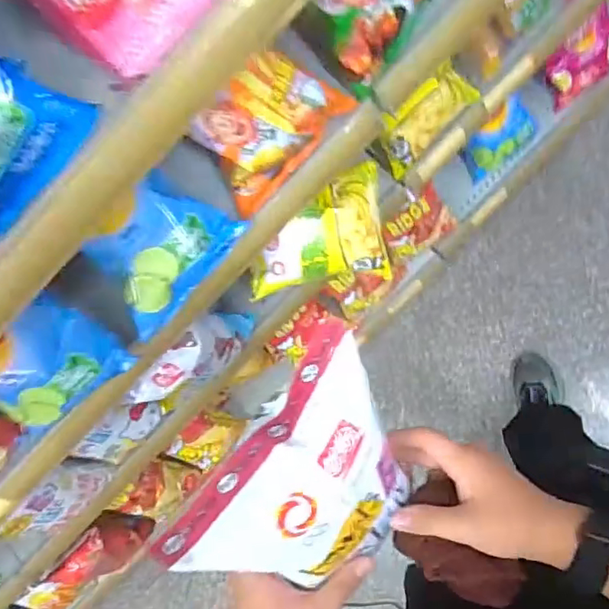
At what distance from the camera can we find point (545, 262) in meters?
1.244

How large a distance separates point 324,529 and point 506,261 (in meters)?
1.057

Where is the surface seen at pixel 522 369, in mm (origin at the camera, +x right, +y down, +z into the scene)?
(502, 149, 1228)

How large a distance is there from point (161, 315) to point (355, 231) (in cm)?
29.8

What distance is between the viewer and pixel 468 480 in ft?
1.256

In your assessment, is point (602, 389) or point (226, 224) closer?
point (226, 224)

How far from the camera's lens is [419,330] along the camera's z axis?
1310 mm

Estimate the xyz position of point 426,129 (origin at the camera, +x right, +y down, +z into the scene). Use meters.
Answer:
(0.175, -0.242, 0.807)

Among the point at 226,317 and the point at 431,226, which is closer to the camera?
the point at 226,317

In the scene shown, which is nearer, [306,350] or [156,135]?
[156,135]

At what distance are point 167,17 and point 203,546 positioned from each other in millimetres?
316

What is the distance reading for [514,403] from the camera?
48.27 inches

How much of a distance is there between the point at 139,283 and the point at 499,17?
0.610 meters

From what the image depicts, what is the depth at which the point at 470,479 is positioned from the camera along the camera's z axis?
382 mm

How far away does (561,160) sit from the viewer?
1230mm

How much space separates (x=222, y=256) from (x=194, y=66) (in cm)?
23.2

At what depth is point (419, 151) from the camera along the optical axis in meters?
0.831

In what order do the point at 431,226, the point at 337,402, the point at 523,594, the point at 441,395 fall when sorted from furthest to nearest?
the point at 441,395
the point at 431,226
the point at 523,594
the point at 337,402

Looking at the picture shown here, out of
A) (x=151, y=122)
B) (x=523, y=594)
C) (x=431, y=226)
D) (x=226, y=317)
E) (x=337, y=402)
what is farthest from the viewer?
(x=431, y=226)

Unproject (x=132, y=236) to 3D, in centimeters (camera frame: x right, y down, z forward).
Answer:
(-16.1, -6.1, 57.0)

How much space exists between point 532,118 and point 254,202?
72.5cm

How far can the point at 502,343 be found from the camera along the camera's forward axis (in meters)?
1.249

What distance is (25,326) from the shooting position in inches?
23.07
